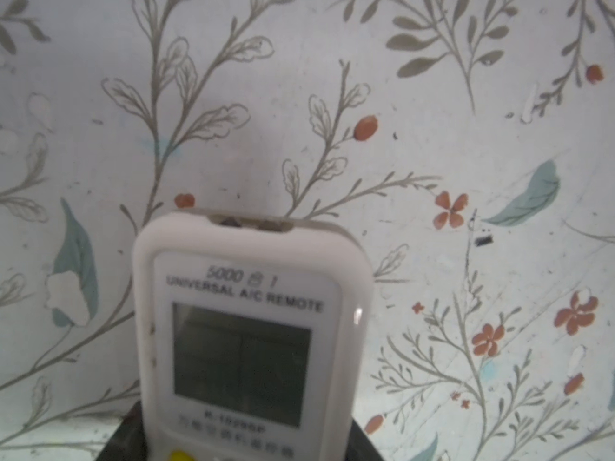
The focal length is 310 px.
| the spot at (235, 29) camera depth | 0.081 meters |
| lens-to-spot at (546, 453) distance | 0.151 meters |
| deeper object, the spot at (22, 394) vs the spot at (510, 47) | the spot at (510, 47) |
| lens-to-spot at (393, 446) distance | 0.126 meters |
